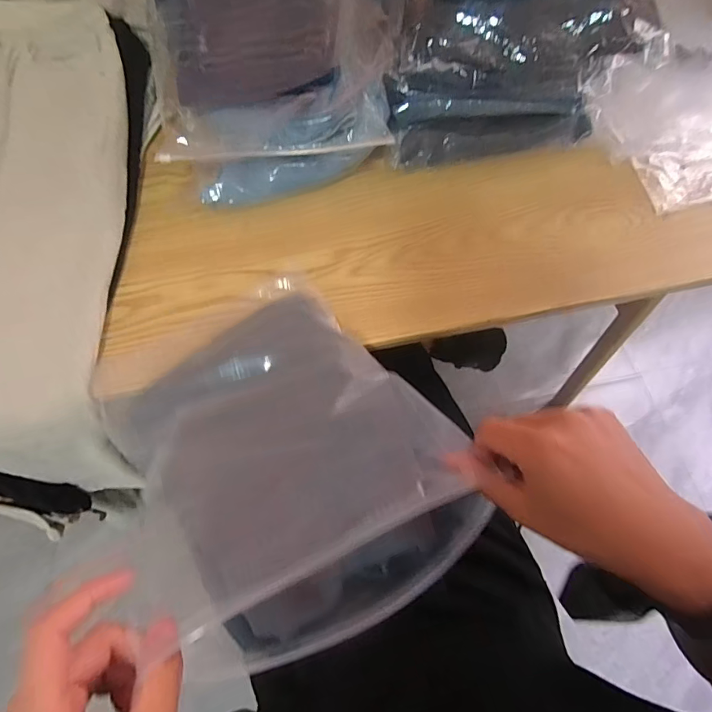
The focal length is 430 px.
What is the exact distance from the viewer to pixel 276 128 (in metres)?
0.500

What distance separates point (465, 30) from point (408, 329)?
0.321m

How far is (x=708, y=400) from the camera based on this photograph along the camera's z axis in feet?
3.834

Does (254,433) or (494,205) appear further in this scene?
(494,205)

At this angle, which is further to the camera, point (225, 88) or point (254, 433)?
point (225, 88)

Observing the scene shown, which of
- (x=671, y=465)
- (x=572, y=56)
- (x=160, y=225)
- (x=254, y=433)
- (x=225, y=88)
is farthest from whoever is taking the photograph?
(x=671, y=465)

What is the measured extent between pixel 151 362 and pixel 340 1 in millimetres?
519

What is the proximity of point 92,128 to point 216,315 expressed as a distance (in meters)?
0.325

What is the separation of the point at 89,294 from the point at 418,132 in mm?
442

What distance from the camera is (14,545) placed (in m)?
1.416

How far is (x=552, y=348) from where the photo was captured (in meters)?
1.239

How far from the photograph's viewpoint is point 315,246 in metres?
0.527

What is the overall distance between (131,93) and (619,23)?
23.74 inches

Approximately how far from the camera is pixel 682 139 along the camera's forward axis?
22.32 inches

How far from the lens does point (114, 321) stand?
1.609ft

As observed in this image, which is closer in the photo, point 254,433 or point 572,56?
point 254,433

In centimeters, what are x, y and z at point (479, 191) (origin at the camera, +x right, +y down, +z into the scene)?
(15.6, -20.9, 54.7)

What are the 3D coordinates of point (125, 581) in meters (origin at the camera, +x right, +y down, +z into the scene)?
(-0.122, 0.120, 0.228)

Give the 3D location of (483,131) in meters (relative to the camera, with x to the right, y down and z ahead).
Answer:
(0.163, -0.288, 0.553)

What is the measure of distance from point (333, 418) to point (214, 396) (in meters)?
0.115

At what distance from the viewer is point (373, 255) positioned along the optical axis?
521 millimetres

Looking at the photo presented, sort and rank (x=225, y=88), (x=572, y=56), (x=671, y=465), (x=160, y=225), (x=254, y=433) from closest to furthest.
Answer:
(x=254, y=433)
(x=572, y=56)
(x=225, y=88)
(x=160, y=225)
(x=671, y=465)

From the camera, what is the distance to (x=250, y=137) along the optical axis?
19.78 inches
